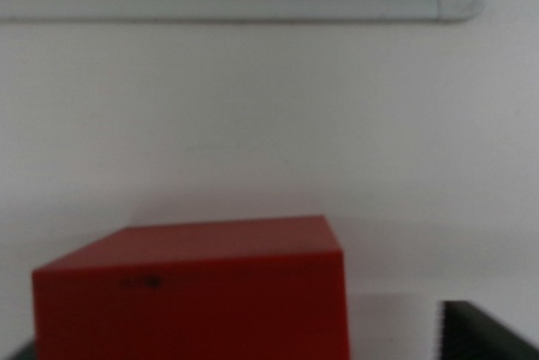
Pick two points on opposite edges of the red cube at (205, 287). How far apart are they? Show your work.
True span ≈ 5.8 cm
Endpoints: (33, 287), (344, 287)
Span in the image = 344 − 33 = 311 px
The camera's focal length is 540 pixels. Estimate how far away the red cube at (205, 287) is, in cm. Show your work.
Distance = focal length × true span ÷ span in the image = 540 × 5.8 ÷ 311 = 10.1 cm
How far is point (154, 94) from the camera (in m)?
0.151
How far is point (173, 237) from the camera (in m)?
0.127
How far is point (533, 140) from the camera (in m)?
0.144
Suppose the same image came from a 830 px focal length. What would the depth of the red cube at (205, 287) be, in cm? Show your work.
Distance = focal length × true span ÷ span in the image = 830 × 5.8 ÷ 311 = 15.5 cm
